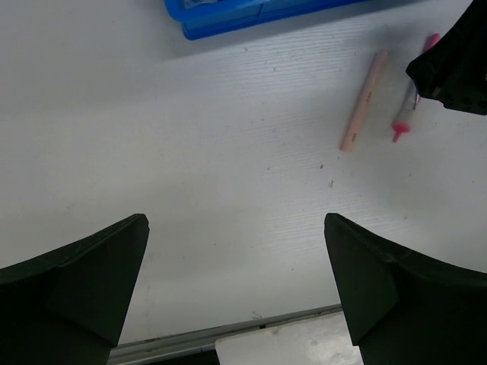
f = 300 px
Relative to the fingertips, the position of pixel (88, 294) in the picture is lower.
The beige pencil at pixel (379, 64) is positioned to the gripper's right.
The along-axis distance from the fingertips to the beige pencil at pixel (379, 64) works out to 26.7 centimeters.
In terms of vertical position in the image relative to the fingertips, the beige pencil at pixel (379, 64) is further up.
